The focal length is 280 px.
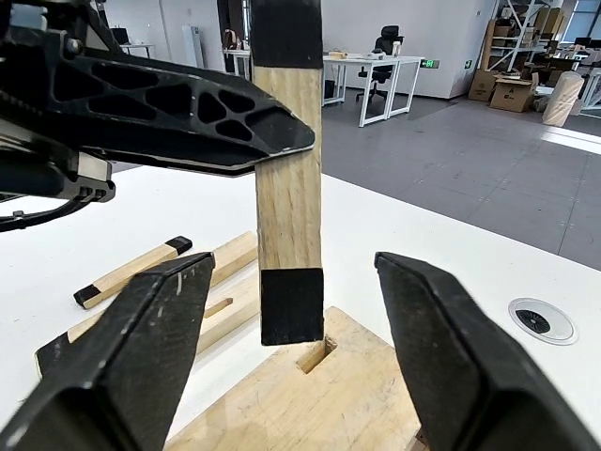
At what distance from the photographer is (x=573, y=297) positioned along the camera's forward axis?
30.7cm

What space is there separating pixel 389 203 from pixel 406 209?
2.9cm

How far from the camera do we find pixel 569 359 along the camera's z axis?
24.9cm

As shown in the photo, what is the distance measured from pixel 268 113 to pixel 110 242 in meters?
0.380

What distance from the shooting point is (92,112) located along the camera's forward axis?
0.268ft

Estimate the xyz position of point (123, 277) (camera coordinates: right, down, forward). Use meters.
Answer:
(-0.189, 0.037, 0.312)

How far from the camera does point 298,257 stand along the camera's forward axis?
0.366 ft

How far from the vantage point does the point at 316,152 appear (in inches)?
4.35

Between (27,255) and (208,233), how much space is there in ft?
0.750

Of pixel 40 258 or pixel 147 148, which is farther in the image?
pixel 40 258

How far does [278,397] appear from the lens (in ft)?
0.649

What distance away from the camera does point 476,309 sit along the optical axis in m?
0.063

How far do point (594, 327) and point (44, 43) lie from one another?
17.14 inches

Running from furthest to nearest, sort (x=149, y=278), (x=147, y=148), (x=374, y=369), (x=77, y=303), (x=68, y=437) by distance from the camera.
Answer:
(x=77, y=303) > (x=374, y=369) > (x=147, y=148) > (x=149, y=278) > (x=68, y=437)

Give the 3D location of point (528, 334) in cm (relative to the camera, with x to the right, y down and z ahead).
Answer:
(22.0, 8.6, 27.1)

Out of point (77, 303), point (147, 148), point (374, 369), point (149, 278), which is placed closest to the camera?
point (149, 278)

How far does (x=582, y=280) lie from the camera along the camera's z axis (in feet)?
1.069

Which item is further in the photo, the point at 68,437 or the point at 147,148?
the point at 147,148

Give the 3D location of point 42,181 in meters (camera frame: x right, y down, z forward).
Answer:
(-0.077, -0.019, 0.086)

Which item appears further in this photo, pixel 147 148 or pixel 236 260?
pixel 236 260

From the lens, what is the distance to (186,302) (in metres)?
0.081
